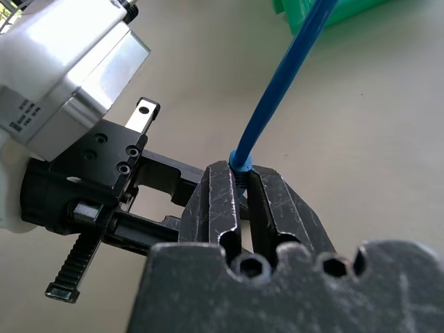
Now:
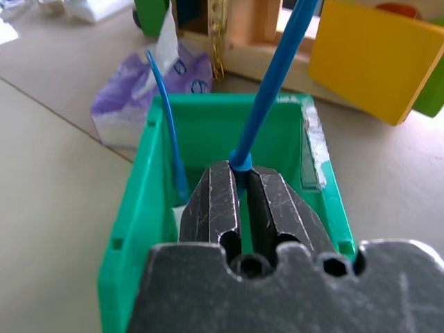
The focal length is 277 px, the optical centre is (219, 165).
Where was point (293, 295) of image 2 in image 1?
on the gripper
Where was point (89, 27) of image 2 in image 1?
out of view
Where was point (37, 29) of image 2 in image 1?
out of view
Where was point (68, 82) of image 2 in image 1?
out of view
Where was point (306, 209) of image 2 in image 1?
on the gripper
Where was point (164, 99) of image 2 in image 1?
out of view
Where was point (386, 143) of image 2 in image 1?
out of view
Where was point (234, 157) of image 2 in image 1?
on the gripper
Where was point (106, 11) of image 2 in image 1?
out of view
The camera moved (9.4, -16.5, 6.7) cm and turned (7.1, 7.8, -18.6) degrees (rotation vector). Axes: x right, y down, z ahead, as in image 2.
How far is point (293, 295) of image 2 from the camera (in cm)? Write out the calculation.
In image 1: it moves with the camera, so can't triangulate
Depth ≈ 4.1 cm
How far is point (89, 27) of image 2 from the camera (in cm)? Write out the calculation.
In image 1: out of view, so can't triangulate
Depth ≈ 48.0 cm
